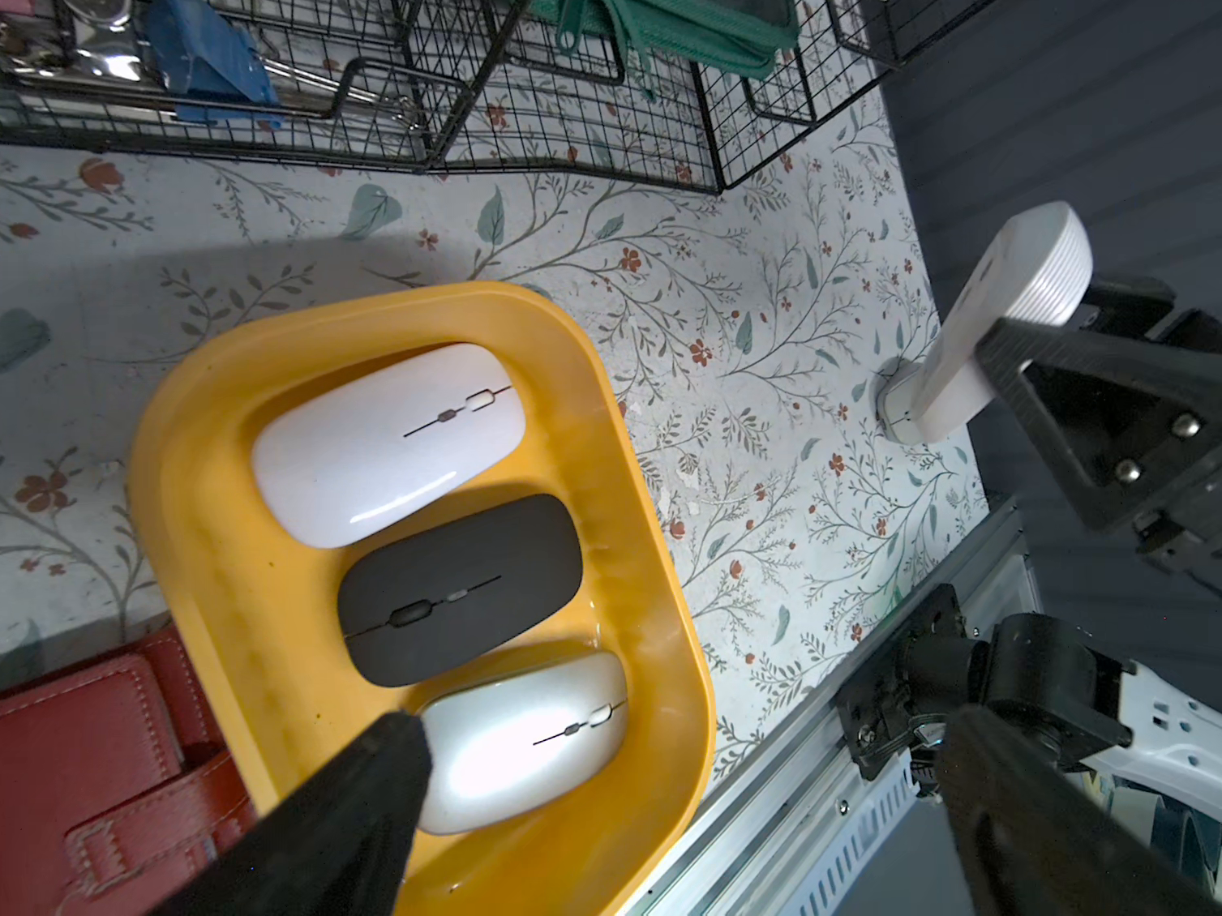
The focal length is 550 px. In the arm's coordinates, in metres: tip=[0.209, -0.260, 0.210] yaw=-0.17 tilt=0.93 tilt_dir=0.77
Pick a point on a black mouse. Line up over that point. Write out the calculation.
Black mouse: pixel (452, 589)
Spot straight below the gripper: (421, 641)
Offset right in the picture ≈ 0.010 m
Offset up in the picture ≈ 0.019 m
Picture right, in the arm's axes = (cos(yaw), sin(yaw)) = (cos(-0.17), sin(-0.17)) = (0.986, -0.169)
Picture up, in the arm's axes = (-sin(yaw), cos(yaw)) = (0.169, 0.986)
Move = offset right × picture right + offset up × picture up = 0.010 × (0.986, -0.169) + 0.019 × (0.169, 0.986) = (0.013, 0.017) m
Target = tip + move = (0.209, -0.260) + (0.013, 0.017) = (0.222, -0.243) m
Length of the move = √(0.013² + 0.017²) = 0.021 m
Lined up before the move (within 0.02 m)? 0.021 ≥ 0.02, so no
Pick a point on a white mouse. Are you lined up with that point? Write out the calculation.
White mouse: pixel (382, 444)
Spot straight below the gripper: (421, 641)
Offset right in the picture ≈ -0.023 m
Offset up in the picture ≈ 0.073 m
Picture right, in the arm's axes = (cos(yaw), sin(yaw)) = (cos(-0.17), sin(-0.17)) = (0.986, -0.169)
Picture up, in the arm's axes = (-sin(yaw), cos(yaw)) = (0.169, 0.986)
Move = offset right × picture right + offset up × picture up = -0.023 × (0.986, -0.169) + 0.073 × (0.169, 0.986) = (-0.010, 0.076) m
Target = tip + move = (0.209, -0.260) + (-0.010, 0.076) = (0.199, -0.184) m
Length of the move = √((-0.010)² + 0.076²) = 0.077 m
Lined up (within 0.02 m)? 0.077 ≥ 0.02, so no
